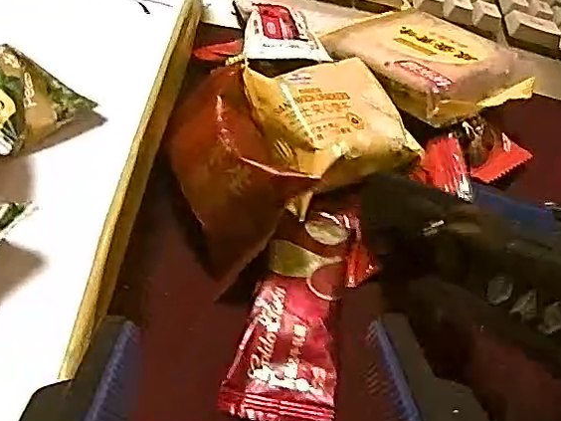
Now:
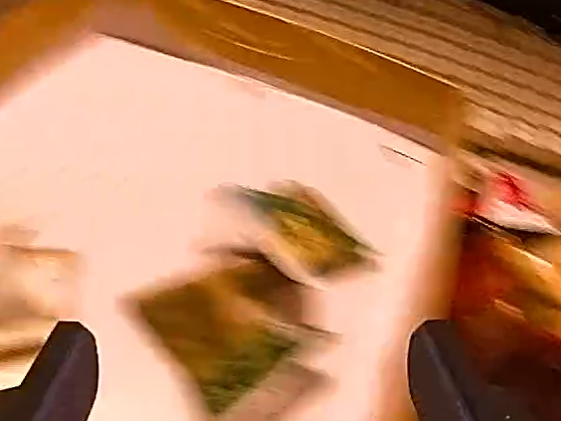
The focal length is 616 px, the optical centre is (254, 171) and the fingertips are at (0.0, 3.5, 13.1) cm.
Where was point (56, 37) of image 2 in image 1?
out of view
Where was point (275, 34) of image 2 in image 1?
out of view
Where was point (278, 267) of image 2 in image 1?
out of view
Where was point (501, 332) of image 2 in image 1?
[236, 178]
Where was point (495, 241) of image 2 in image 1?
[241, 77]
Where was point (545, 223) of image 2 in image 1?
[311, 50]
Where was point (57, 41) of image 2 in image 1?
out of view
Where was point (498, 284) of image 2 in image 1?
[232, 122]
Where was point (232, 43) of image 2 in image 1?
out of view
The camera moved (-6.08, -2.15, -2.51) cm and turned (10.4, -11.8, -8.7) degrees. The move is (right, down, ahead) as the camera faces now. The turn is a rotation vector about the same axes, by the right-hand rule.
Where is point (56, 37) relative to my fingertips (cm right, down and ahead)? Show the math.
Match in image 1: out of view, so can't triangulate
Estimated depth ≈ 33.6 cm
Right of the camera ≈ -11.4 cm
Down from the camera ≈ -7.8 cm
Offset = (right, down, depth) - fingertips = (-11.4, -7.8, 33.6) - (0.0, 3.5, 13.1) = (-11.4, -11.3, 20.5) cm
Between the fingers? no
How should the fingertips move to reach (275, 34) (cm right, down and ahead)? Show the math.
Match in image 1: out of view, so can't triangulate
Estimated depth ≈ 34.5 cm
Right of the camera = (x - centre x) · depth / focal length = (275 - 254) · 34.5 / 616 = 1.2 cm
Down from the camera = (y - centre y) · depth / focal length = (34 - 171) · 34.5 / 616 = -7.7 cm
Offset = (right, down, depth) - fingertips = (1.2, -7.7, 34.5) - (0.0, 3.5, 13.1) = (1.2, -11.2, 21.4) cm
Between the fingers? no
